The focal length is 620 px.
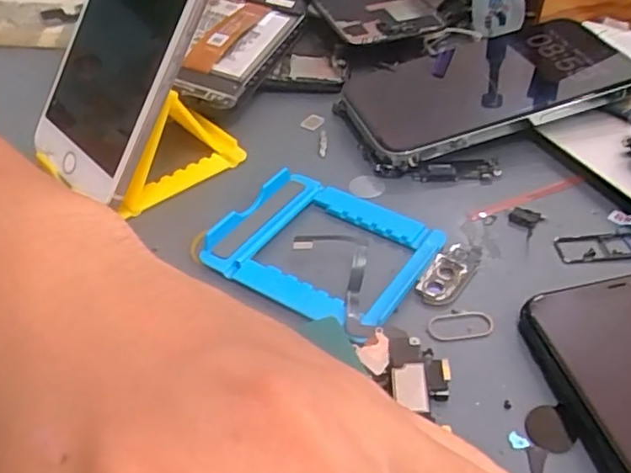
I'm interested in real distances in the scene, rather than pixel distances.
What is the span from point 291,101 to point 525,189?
0.142m

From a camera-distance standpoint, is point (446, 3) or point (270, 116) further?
point (446, 3)

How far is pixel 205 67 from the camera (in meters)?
0.350

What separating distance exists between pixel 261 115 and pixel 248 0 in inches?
3.91

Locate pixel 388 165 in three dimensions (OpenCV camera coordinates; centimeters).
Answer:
(3.5, -3.4, 29.9)

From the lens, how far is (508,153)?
0.310m

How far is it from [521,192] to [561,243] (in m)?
0.035

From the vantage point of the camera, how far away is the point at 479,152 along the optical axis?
12.18 inches

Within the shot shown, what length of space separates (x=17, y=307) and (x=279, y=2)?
0.321 meters

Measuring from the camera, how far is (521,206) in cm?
28.1

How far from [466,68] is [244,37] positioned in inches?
10.00

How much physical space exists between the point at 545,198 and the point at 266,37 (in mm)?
188

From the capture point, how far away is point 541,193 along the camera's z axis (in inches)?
11.34

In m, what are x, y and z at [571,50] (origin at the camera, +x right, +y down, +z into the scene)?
(0.137, -0.100, 0.332)

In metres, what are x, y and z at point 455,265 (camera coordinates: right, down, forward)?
(0.057, 0.012, 0.252)

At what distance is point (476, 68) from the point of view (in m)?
0.543

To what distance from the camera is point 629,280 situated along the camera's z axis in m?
0.232

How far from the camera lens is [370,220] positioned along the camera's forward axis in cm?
27.3

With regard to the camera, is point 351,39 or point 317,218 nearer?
point 317,218

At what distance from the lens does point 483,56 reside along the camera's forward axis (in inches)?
20.96

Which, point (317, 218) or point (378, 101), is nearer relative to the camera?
point (317, 218)

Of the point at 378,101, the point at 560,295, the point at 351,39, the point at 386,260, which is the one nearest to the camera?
the point at 560,295

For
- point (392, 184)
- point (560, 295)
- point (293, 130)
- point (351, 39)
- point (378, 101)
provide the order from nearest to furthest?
1. point (560, 295)
2. point (392, 184)
3. point (293, 130)
4. point (351, 39)
5. point (378, 101)
